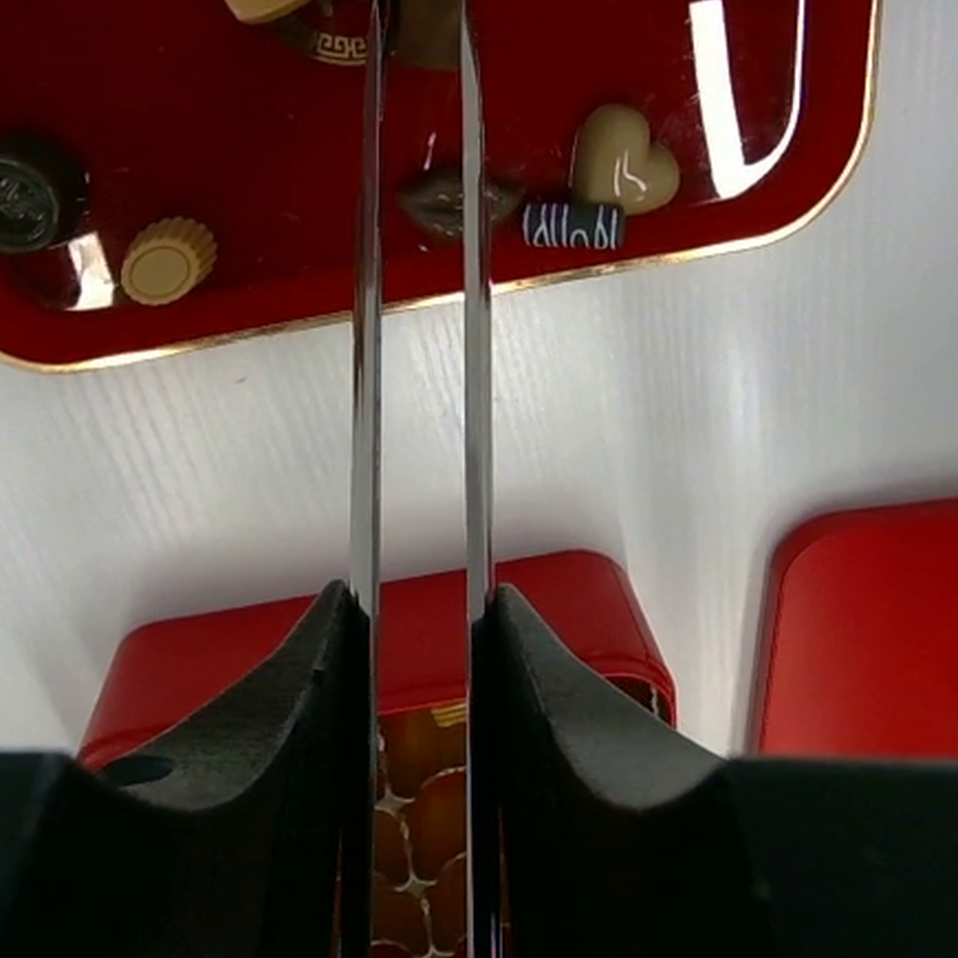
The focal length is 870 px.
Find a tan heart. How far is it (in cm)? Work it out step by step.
Pixel: (622, 157)
Endpoints: (575, 144), (676, 174)
Apparent size = sqrt((676 - 575)**2 + (174 - 144)**2) = 105 px
True size ~ 2.8 cm
Depth = focal length * true size / apparent size = 870 * 2.8 / 105 = 23.2 cm
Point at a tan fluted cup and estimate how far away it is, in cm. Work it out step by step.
Pixel: (168, 260)
Endpoints: (129, 298), (202, 225)
Apparent size = sqrt((202 - 129)**2 + (298 - 225)**2) = 103 px
True size ~ 2.7 cm
Depth = focal length * true size / apparent size = 870 * 2.7 / 103 = 22.8 cm
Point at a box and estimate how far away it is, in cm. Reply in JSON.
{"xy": [578, 604], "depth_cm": 26.7}
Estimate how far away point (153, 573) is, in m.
0.285
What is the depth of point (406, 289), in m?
0.226
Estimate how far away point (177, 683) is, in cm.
26.5
